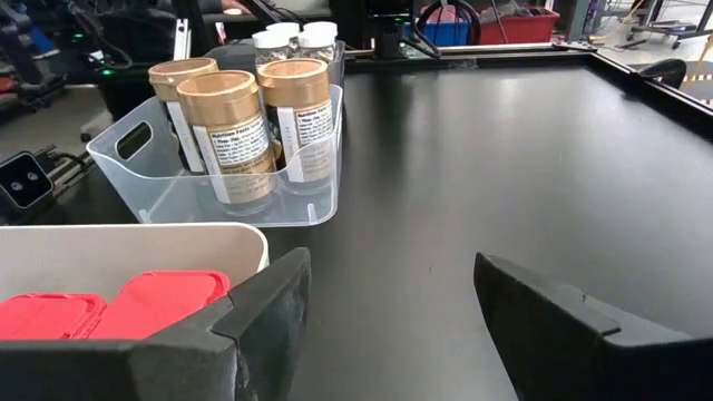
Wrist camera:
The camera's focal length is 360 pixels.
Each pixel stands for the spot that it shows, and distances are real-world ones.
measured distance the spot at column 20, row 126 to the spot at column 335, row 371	630 mm.
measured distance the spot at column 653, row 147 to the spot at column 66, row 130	764 mm.
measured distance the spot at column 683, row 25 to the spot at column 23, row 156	5707 mm.
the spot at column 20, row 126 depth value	532 mm.
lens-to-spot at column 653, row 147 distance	404 mm.
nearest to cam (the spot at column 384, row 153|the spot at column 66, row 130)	The spot at column 384, row 153.
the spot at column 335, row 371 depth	205 mm.
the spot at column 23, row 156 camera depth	336 mm.
